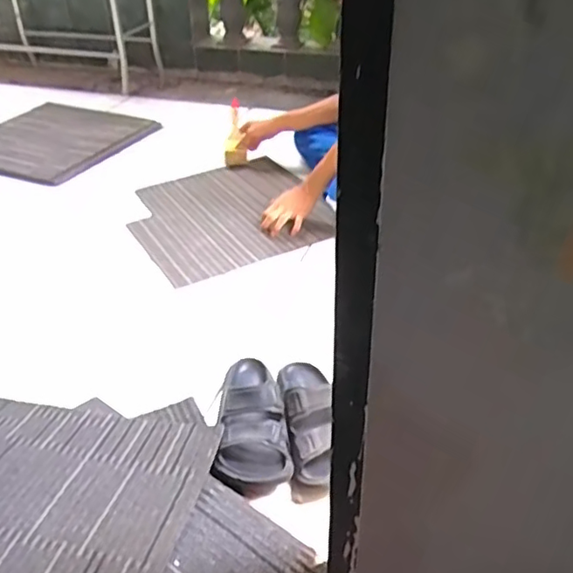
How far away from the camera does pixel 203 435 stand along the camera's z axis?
898mm

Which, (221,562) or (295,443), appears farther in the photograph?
(295,443)

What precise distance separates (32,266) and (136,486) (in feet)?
3.473

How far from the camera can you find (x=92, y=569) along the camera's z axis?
719 mm

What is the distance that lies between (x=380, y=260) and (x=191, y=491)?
59.5cm

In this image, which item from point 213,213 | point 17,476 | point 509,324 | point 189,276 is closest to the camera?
point 509,324

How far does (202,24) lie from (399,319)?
2.221m

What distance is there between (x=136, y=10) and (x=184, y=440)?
1.886m

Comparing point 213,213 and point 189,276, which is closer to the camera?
point 189,276

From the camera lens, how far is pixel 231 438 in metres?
0.874

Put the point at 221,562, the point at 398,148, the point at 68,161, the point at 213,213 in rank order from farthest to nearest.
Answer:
the point at 68,161, the point at 213,213, the point at 221,562, the point at 398,148

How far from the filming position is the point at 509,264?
11.90 inches

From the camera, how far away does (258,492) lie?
848mm

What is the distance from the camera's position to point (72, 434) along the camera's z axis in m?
0.918

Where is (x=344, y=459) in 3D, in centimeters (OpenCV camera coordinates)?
(4.6, 13.6, 47.3)

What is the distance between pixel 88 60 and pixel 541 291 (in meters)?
2.469

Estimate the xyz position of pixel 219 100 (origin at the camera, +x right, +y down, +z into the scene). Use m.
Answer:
(-0.267, -0.745, 2.402)

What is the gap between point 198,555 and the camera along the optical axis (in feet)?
2.421

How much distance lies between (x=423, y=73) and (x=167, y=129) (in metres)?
1.778

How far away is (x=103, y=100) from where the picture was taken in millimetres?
2124

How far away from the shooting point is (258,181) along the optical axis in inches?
65.43

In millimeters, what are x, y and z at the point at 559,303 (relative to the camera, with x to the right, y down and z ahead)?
(137, 9, 302)
